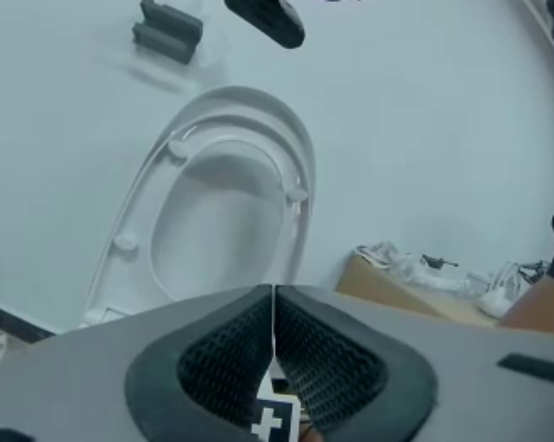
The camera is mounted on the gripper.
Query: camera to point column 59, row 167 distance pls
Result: 55.7 cm
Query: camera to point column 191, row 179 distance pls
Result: 51.0 cm
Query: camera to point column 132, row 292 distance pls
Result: 45.0 cm
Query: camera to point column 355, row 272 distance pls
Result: 92.0 cm
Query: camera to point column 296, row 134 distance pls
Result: 56.7 cm
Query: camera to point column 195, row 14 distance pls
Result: 53.5 cm
